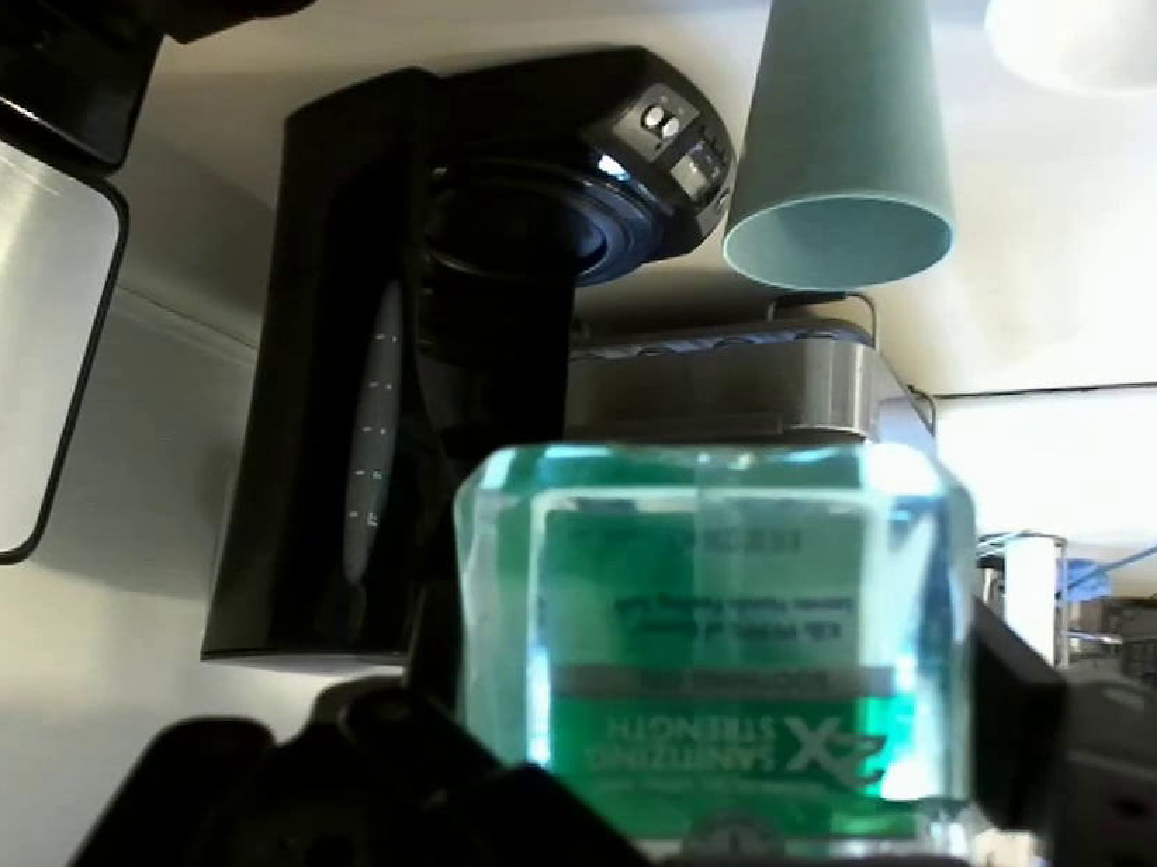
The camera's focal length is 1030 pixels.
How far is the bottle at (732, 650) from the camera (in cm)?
13.3
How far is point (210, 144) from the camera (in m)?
0.642
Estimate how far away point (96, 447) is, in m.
0.624
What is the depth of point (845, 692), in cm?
12.9
